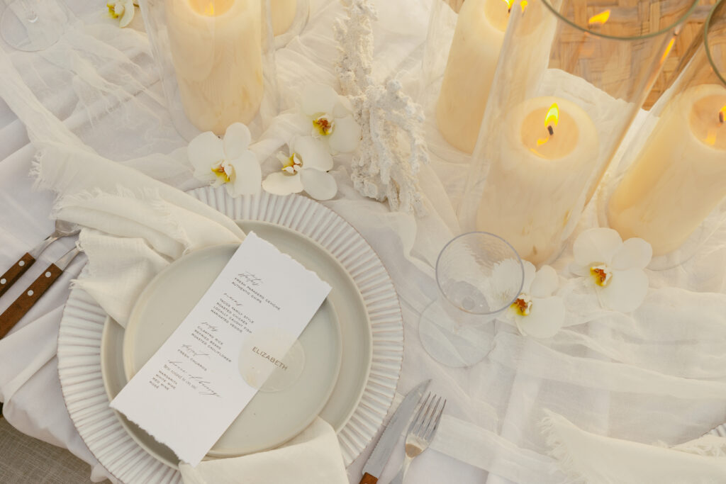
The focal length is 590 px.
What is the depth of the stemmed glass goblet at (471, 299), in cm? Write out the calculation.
Edge pixels: (492, 233), (447, 366)
Actual size ≈ 16.6 cm
Size in the image = sqrt((492 - 447)^2 + (366 - 233)^2) = 140 px
Depth = focal length * actual size / size in the image = 590 * 16.6 / 140 = 70.0 cm
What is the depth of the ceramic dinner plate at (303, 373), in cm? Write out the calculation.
Edge pixels: (102, 365), (370, 363)
Actual size ≈ 29.3 cm
Size in the image = sqrt((370 - 102)^2 + (365 - 363)^2) = 268 px
Depth = focal length * actual size / size in the image = 590 * 29.3 / 268 = 64.5 cm
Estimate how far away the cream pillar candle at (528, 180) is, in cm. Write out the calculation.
Edge pixels: (568, 100), (521, 257)
Actual size ≈ 17.5 cm
Size in the image = sqrt((568 - 521)^2 + (257 - 100)^2) = 164 px
Depth = focal length * actual size / size in the image = 590 * 17.5 / 164 = 63.0 cm
